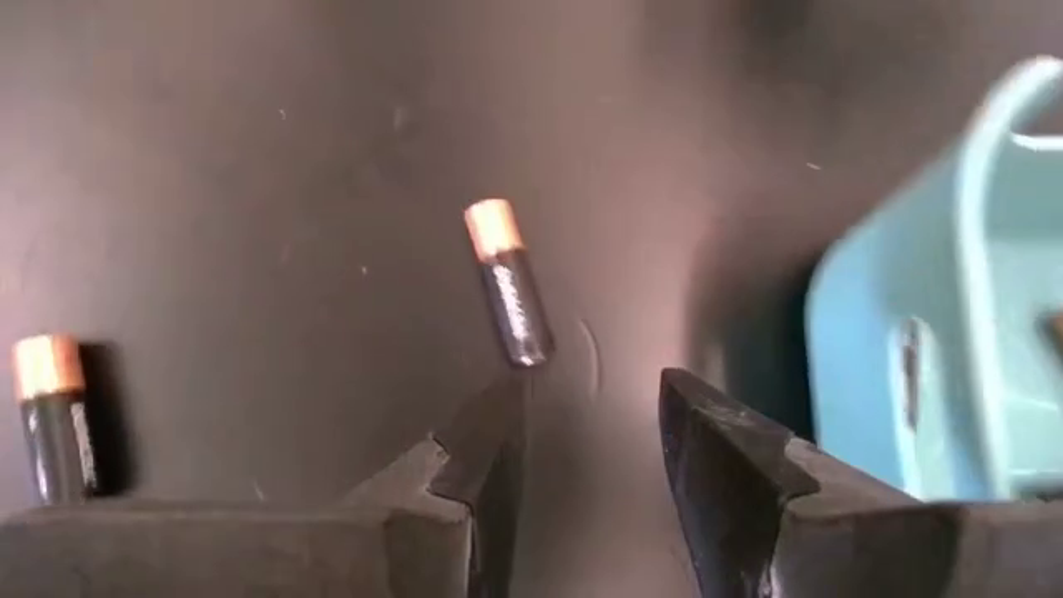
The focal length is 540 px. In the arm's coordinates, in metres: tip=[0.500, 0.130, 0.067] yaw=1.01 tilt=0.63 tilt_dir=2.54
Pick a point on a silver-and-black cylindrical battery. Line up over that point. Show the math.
Silver-and-black cylindrical battery: at (50, 379)
Spot straight below the gripper: (561, 413)
Offset right in the image ≈ -0.151 m
Offset up in the image ≈ 0.008 m
Image right, in the arm's axes = (cos(yaw), sin(yaw)) = (cos(1.01), sin(1.01)) = (0.532, 0.847)
Image up, in the arm's axes = (-sin(yaw), cos(yaw)) = (-0.847, 0.532)
Move = offset right × image right + offset up × image up = -0.151 × (0.532, 0.847) + 0.008 × (-0.847, 0.532) = (-0.087, -0.124) m
New position = tip + move = (0.500, 0.130) + (-0.087, -0.124) = (0.413, 0.006) m
Distance to move = √((-0.087)² + (-0.124)²) = 0.151 m
Lined up to begin with (within 0.02 m)? 0.151 ≥ 0.02, so no
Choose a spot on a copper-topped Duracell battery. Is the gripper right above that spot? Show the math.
Copper-topped Duracell battery: at (519, 313)
Spot straight below the gripper: (561, 413)
Offset right in the image ≈ -0.014 m
Offset up in the image ≈ 0.031 m
Image right, in the arm's axes = (cos(yaw), sin(yaw)) = (cos(1.01), sin(1.01)) = (0.532, 0.847)
Image up, in the arm's axes = (-sin(yaw), cos(yaw)) = (-0.847, 0.532)
Move = offset right × image right + offset up × image up = -0.014 × (0.532, 0.847) + 0.031 × (-0.847, 0.532) = (-0.034, 0.005) m
New position = tip + move = (0.500, 0.130) + (-0.034, 0.005) = (0.466, 0.135) m
Distance to move = √((-0.034)² + 0.005²) = 0.034 m
Lined up (within 0.02 m)? 0.034 ≥ 0.02, so no
